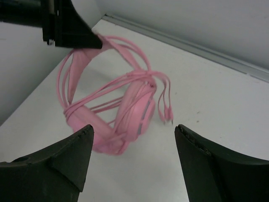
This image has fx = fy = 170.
Query: how far forward along the tool axis is the earcups at (136, 110) relative to the finger tips
[millimeters] Leave out the unit.
Result: 63
Query: How far laterally do the gripper fingers have to travel to be aligned with the earcups at (136, 110) in millimeters? Leave out the unit. Positive means right.
Result: 3
